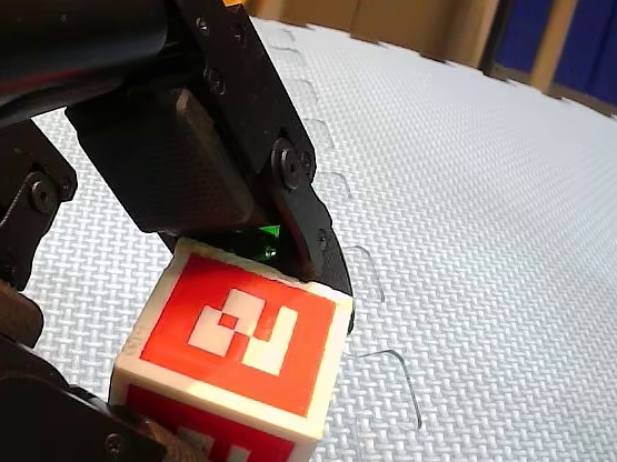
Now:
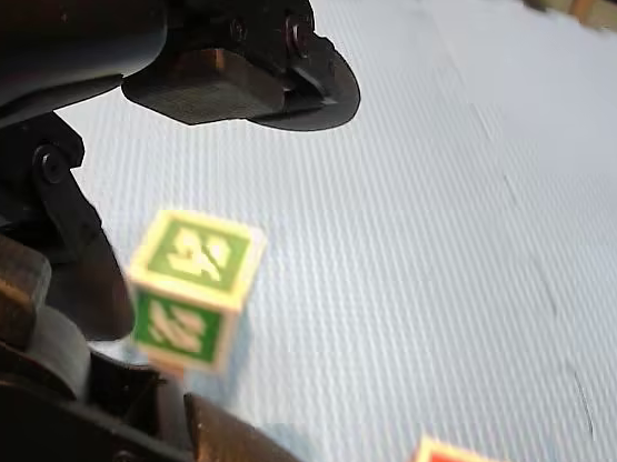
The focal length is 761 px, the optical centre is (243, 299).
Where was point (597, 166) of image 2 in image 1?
[476, 177]
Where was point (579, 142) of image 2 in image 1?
[457, 156]
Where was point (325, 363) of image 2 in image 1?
[75, 316]
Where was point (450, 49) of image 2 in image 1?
[317, 77]
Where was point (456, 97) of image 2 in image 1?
[311, 112]
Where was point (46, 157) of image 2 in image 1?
moved
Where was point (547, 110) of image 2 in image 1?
[422, 129]
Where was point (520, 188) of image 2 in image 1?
[371, 187]
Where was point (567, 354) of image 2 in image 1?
[407, 336]
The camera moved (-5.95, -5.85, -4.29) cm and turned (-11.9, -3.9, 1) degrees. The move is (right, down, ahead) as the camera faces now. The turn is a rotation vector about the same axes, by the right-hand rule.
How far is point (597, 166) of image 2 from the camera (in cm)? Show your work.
Match in image 1: (476, 177)
Lens distortion: too large to triangulate
Depth ≈ 36.4 cm
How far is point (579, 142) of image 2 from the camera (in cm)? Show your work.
Match in image 1: (457, 156)
Lens distortion: too large to triangulate
Depth ≈ 37.6 cm
